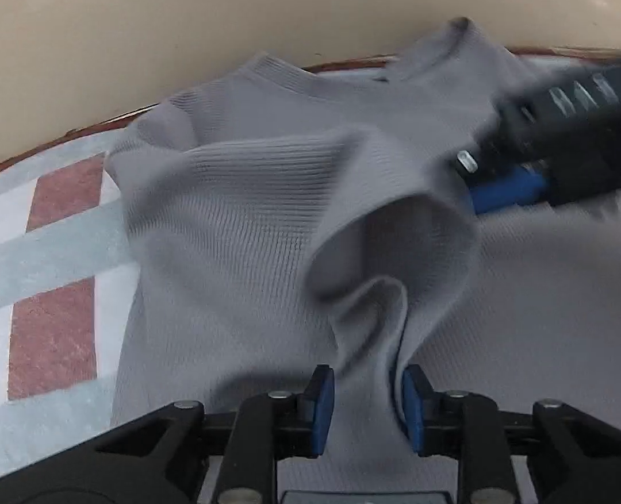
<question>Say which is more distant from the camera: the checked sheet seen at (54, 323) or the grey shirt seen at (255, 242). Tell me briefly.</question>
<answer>The checked sheet is the more distant one.</answer>
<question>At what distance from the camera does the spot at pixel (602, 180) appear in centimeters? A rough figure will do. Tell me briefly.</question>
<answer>Maybe 15 cm.</answer>
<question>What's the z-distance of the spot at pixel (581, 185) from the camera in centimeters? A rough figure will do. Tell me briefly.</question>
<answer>It's roughly 16 cm from the lens.</answer>
